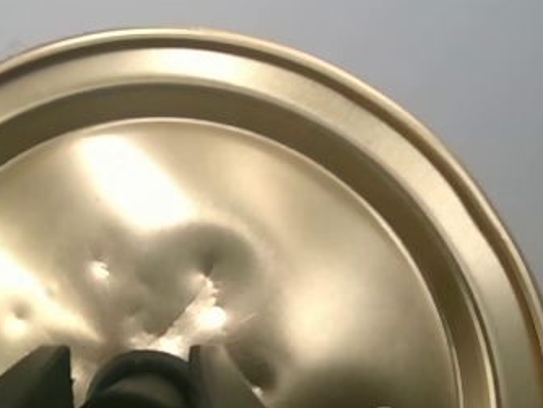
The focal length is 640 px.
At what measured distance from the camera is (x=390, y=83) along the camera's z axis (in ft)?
1.359

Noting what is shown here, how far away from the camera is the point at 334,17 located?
393mm

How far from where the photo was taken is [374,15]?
0.401 metres

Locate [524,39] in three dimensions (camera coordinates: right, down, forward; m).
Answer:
(0.162, -0.107, 0.432)

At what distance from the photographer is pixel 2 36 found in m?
0.393

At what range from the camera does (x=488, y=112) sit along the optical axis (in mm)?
434

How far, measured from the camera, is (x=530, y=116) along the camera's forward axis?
1.455 ft

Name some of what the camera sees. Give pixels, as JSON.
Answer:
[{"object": "lid", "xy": [317, 249]}]

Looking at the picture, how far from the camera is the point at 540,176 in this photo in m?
0.455

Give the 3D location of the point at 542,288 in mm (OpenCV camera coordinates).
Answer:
(191, 60, 476)

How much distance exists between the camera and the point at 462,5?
41.6 centimetres
